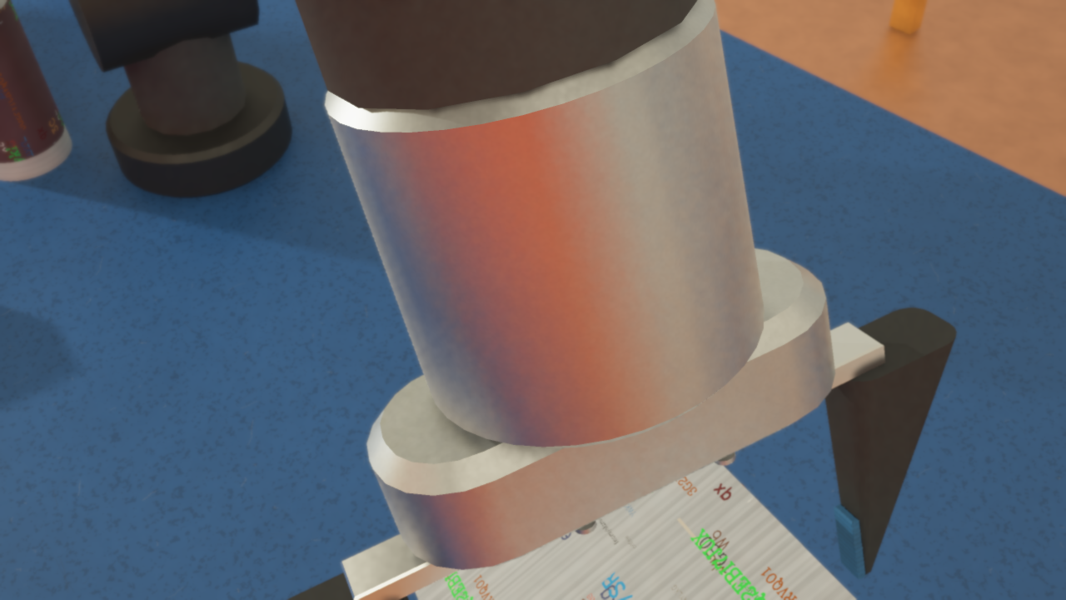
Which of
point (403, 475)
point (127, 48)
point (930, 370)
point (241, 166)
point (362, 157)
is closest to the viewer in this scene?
point (362, 157)

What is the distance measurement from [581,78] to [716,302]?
0.167ft

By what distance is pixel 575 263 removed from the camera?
172mm

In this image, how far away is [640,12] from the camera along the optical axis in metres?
0.16

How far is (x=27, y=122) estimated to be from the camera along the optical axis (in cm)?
68.3

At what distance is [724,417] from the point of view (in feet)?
0.71

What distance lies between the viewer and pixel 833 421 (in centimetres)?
26.3

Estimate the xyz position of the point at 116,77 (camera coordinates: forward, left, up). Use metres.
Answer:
(0.790, 0.313, 0.167)

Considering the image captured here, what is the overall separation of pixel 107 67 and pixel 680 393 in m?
0.53

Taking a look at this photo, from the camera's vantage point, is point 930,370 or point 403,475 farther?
point 930,370

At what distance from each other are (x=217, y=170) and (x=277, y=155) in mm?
45

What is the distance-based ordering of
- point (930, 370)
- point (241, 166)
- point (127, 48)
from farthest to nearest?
1. point (241, 166)
2. point (127, 48)
3. point (930, 370)

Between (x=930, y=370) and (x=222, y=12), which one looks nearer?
(x=930, y=370)

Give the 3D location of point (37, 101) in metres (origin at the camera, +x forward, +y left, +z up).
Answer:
(0.685, 0.322, 0.129)

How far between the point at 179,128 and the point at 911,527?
491 mm

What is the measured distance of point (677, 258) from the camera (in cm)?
17.8

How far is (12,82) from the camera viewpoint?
2.177ft

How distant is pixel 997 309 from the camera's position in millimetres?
588

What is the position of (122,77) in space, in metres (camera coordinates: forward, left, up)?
(0.790, 0.309, 0.167)

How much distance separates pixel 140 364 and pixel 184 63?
18.9 cm

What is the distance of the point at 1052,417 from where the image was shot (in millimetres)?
534

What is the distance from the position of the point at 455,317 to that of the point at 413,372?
0.39 m

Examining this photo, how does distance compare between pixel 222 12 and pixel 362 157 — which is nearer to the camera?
pixel 362 157
